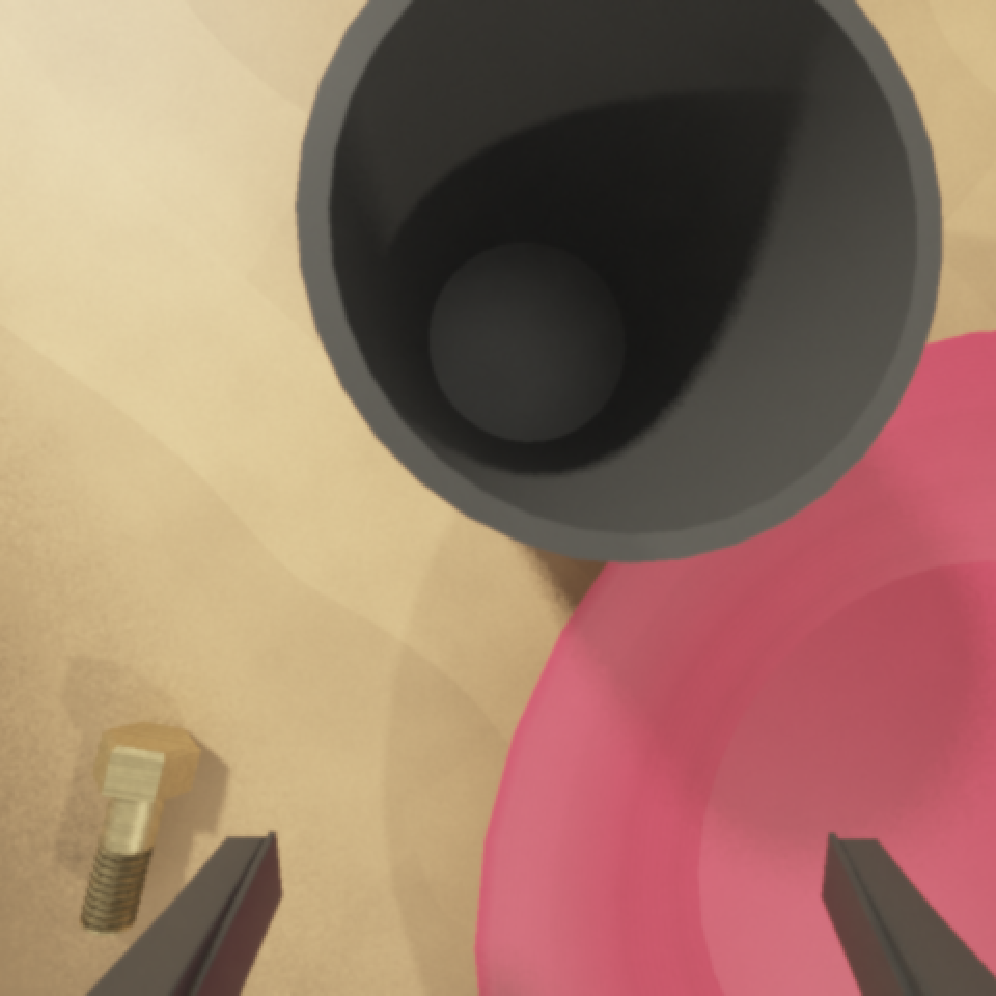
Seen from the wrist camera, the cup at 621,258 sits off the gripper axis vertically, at 6.7 centimeters up.
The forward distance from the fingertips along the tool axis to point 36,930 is 5.3 centimeters.
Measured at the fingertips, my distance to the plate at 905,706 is 12.1 centimeters.
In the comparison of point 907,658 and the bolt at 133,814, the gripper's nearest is the bolt at 133,814.
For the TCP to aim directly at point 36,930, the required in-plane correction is 10.2 centimeters left and 6.0 centimeters down.
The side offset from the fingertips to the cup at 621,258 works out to 1.3 centimeters right.
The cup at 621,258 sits 15.7 centimeters from the camera.
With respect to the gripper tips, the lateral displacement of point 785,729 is 5.1 centimeters right.
